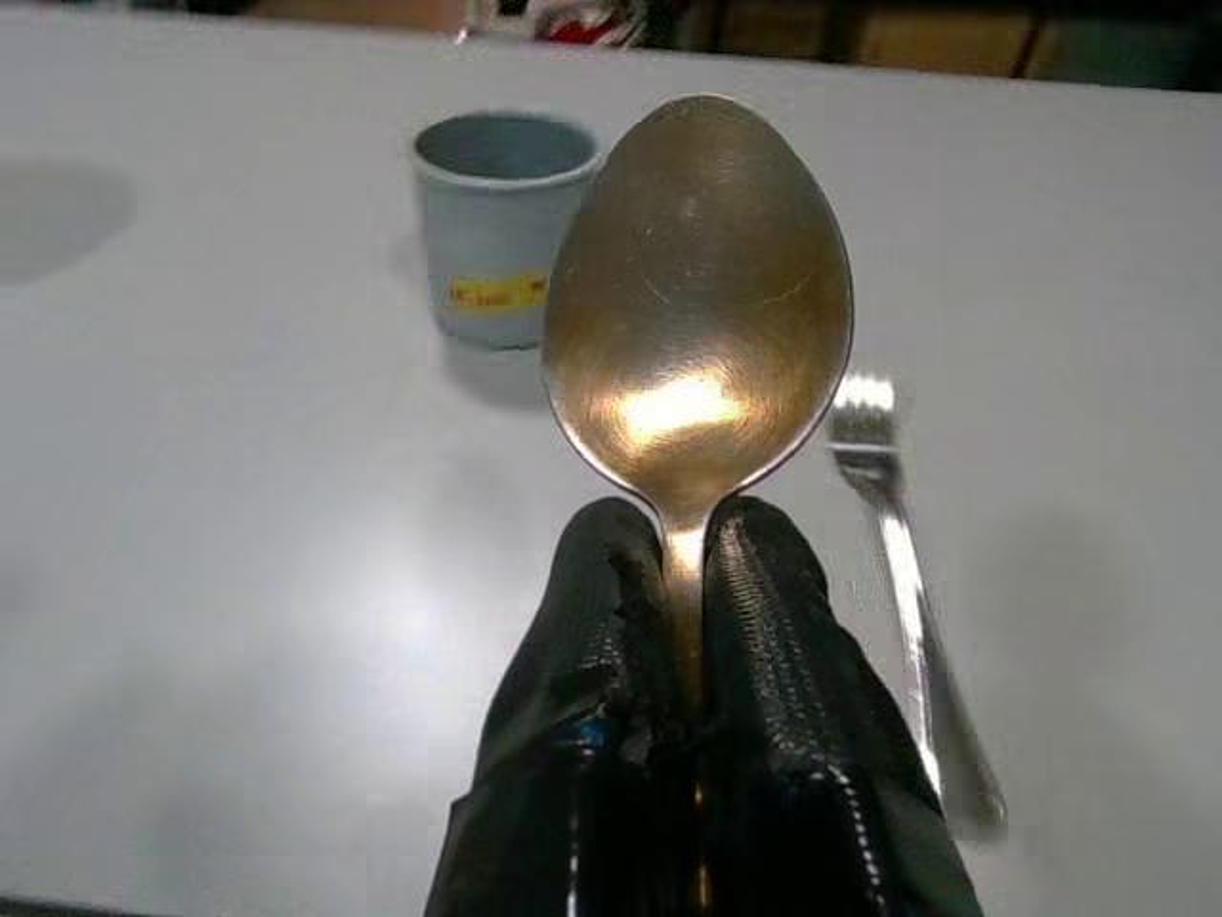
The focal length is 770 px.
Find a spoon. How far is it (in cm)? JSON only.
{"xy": [697, 325], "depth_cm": 11.5}
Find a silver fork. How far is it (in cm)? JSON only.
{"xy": [863, 411], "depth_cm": 31.3}
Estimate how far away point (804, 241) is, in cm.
11.6
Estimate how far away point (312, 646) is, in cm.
22.7
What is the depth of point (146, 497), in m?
0.263
